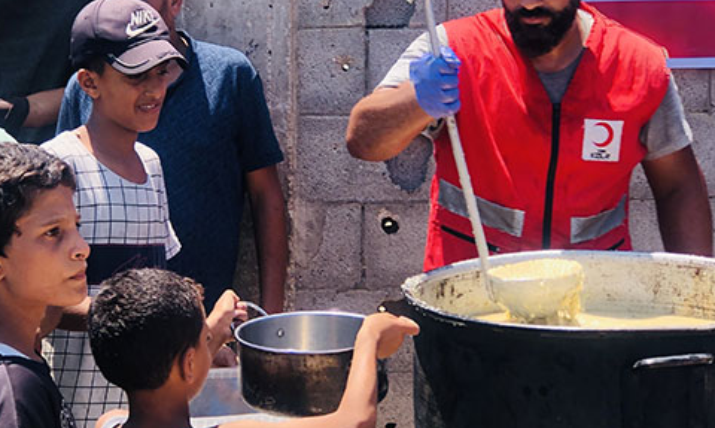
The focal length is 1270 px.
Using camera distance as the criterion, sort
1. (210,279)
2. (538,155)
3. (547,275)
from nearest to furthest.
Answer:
1. (547,275)
2. (538,155)
3. (210,279)

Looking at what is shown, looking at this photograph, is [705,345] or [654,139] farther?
[654,139]

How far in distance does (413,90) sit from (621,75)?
57 cm

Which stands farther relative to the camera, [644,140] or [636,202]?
[636,202]

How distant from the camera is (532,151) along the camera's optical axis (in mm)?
3182

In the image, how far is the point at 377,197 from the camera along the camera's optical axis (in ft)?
14.2

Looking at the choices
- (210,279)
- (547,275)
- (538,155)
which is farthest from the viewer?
(210,279)

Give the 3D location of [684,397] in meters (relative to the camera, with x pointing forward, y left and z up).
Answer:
(2.12, -0.53, -0.30)

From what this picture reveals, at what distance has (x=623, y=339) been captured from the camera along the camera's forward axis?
6.89 feet

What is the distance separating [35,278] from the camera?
2.34 metres

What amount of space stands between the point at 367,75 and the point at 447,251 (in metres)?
1.17

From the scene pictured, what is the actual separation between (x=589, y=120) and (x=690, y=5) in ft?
4.24

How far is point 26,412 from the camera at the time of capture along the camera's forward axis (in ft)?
6.90

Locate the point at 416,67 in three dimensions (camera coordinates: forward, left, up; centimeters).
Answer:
(288, -13, 33)

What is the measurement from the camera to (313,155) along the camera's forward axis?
431 cm

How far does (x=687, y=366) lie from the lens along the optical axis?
2106mm

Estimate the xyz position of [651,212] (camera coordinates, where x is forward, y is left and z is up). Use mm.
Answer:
(4367, -991, 7)

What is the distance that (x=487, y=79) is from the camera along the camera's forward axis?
10.6 ft

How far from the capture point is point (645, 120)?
321 centimetres

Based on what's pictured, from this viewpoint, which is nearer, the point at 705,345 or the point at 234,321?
the point at 705,345

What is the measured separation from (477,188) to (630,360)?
46.4 inches

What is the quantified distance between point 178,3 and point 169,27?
10 cm

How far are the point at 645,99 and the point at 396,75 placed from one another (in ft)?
2.03
